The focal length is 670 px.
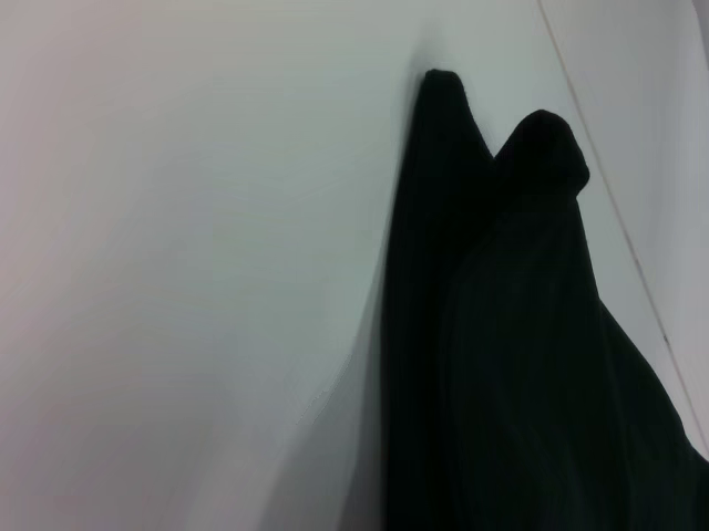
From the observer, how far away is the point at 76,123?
0.408 feet

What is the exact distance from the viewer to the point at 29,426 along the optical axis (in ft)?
0.368

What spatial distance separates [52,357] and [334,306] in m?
0.084

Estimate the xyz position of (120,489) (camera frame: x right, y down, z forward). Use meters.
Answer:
(-0.042, 0.041, 0.126)

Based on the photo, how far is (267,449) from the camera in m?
0.160

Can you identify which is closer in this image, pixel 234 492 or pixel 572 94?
pixel 234 492

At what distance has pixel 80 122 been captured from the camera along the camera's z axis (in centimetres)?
12.5

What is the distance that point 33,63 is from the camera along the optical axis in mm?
118

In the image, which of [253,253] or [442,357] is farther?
[442,357]

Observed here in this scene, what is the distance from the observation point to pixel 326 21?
195mm

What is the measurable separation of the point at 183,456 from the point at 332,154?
0.094m

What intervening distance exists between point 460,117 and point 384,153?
0.044 meters

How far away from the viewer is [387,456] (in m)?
0.204

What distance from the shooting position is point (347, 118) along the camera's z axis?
0.656 feet

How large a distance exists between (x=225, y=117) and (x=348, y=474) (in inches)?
3.95

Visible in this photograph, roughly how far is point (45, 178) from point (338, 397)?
98 millimetres

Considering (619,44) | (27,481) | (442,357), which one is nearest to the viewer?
(27,481)

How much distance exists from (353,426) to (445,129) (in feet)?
0.363

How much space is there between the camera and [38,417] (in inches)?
4.48

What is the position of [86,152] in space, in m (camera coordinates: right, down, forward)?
(-0.048, -0.022, 0.126)

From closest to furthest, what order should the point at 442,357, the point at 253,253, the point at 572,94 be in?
1. the point at 253,253
2. the point at 442,357
3. the point at 572,94

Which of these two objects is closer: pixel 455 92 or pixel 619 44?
pixel 455 92

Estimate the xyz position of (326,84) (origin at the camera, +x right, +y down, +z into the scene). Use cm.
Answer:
(-0.6, -5.3, 19.2)
